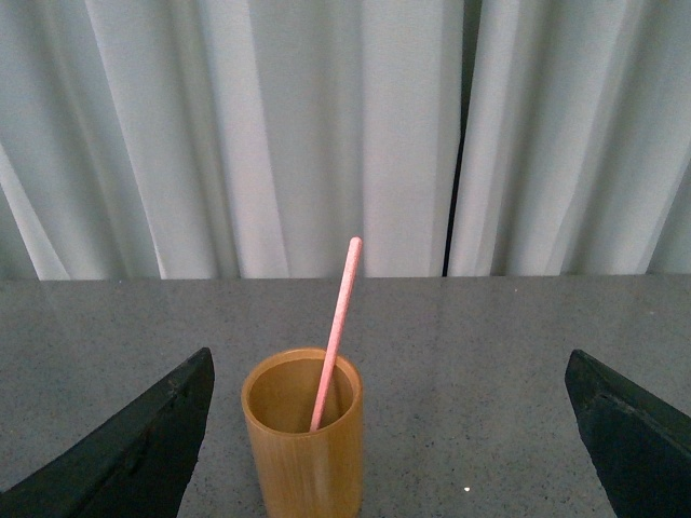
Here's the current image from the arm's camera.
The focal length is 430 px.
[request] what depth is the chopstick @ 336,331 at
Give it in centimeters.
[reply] 31.2 centimeters
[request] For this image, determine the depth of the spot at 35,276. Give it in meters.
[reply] 0.699 meters
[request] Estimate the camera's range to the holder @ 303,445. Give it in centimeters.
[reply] 26.5 centimeters
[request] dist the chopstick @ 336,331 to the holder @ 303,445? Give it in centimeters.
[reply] 8.1 centimeters
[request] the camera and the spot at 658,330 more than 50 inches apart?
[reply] No
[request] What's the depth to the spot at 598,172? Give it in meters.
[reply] 0.622 meters
